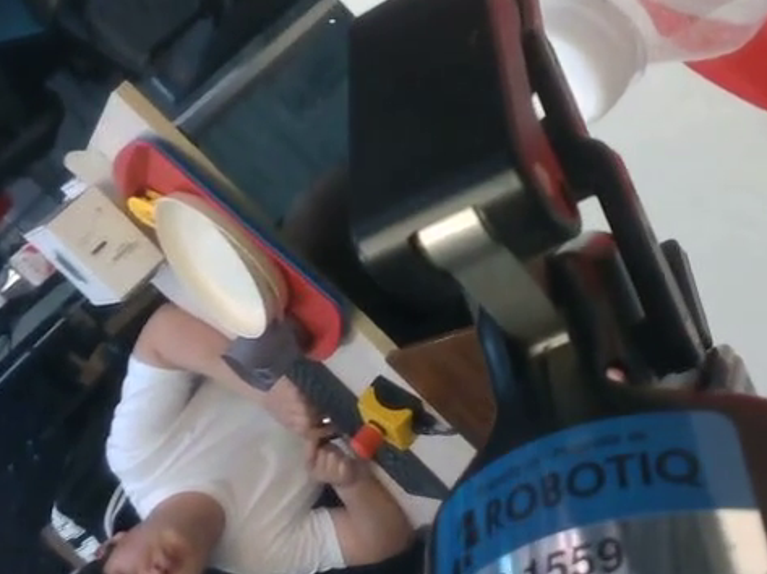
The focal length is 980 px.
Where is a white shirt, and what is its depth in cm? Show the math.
Location: (185, 433)
Opposite edges: (117, 407), (341, 554)
Size in the image = sqrt((341 - 117)^2 + (554 - 407)^2) = 268 px
True size: about 50.9 cm
Depth = focal length * true size / size in the image = 980 * 50.9 / 268 = 186.1 cm
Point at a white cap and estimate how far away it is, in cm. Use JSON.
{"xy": [599, 47], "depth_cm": 24.6}
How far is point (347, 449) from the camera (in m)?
1.710
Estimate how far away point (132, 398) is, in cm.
184.9
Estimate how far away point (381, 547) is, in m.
1.859
